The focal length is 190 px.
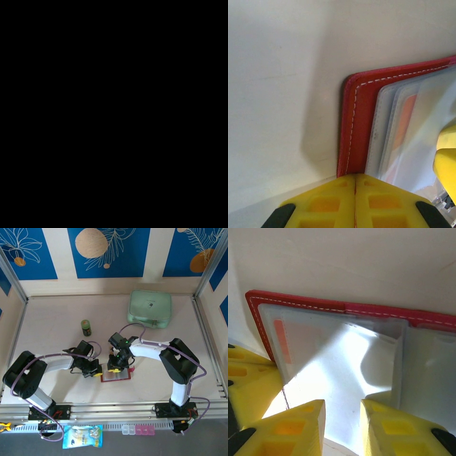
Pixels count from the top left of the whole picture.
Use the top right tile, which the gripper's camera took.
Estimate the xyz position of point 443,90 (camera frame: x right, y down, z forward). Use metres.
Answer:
(0.052, -0.012, 0.093)

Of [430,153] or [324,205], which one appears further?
[430,153]

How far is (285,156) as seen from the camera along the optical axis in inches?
2.54

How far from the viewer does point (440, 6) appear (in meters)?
0.07

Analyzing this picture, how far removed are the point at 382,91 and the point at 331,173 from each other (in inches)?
1.70

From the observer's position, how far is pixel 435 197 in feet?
0.85

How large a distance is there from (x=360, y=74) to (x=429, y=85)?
0.123ft

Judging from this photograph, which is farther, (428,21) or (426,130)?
(426,130)

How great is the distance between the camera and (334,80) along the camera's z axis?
60 mm

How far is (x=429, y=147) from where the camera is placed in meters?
0.12

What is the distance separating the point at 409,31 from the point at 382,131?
0.04m

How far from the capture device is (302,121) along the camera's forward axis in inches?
2.42

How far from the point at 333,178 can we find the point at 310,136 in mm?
32

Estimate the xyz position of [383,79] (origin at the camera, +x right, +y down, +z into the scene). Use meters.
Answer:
(0.016, -0.013, 0.069)

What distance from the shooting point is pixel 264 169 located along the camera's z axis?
0.06 m

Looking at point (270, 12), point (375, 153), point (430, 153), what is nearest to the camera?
point (270, 12)

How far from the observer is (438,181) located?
22.1cm

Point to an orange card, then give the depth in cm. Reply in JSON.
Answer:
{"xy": [405, 123], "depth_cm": 8.5}
